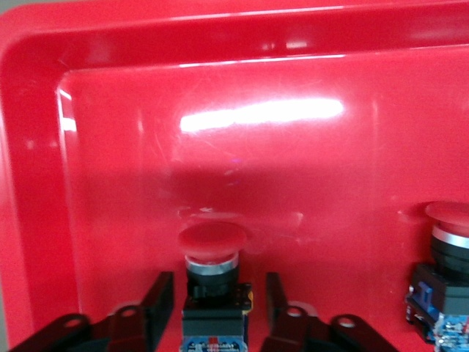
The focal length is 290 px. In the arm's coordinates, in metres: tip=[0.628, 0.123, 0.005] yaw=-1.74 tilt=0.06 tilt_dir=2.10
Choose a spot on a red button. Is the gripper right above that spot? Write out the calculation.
Red button: at (212, 274)
Going straight down, the gripper lands at: (219, 286)
Offset right in the image ≈ -0.001 m
Offset up in the image ≈ 0.016 m
Image right, in the arm's axes = (cos(yaw), sin(yaw)) = (cos(-1.74), sin(-1.74)) = (-0.168, -0.986)
Image up, in the arm's axes = (-sin(yaw), cos(yaw)) = (0.986, -0.168)
Move = offset right * image right + offset up * image up = -0.001 * (-0.168, -0.986) + 0.016 * (0.986, -0.168) = (0.016, -0.002) m
Target = tip + move = (0.628, 0.123) + (0.016, -0.002) = (0.644, 0.121) m
Distance to move = sqrt(0.016^2 + (-0.002)^2) = 0.016 m
Lined up (within 0.02 m)? 0.016 < 0.02, so yes
